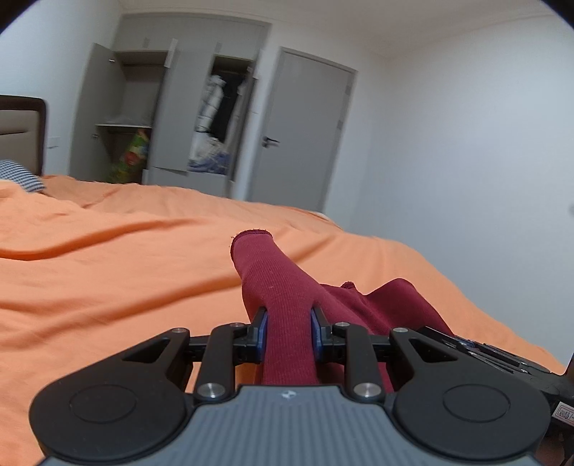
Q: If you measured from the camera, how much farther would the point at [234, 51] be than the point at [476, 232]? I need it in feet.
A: 2.3ft
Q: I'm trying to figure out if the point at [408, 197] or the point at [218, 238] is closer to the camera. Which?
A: the point at [218, 238]
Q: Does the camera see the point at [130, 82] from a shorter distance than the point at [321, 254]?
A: nope
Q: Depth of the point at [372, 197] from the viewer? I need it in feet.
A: 8.8ft
